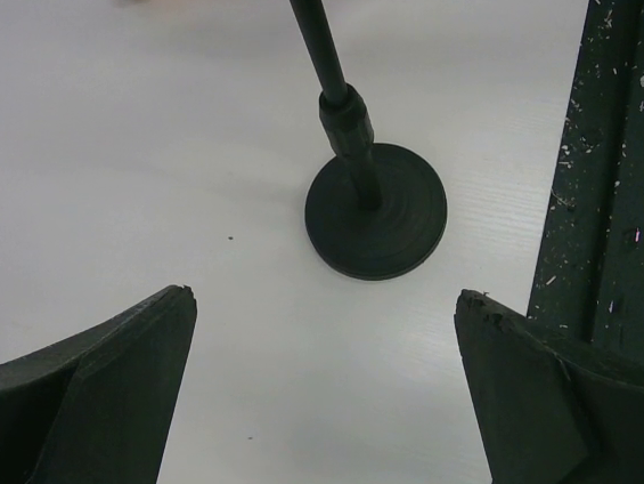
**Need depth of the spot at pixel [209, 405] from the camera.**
13.2 in

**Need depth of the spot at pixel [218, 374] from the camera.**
13.4 in

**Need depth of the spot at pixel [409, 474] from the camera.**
11.5 in

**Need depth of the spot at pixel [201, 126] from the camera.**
16.3 in

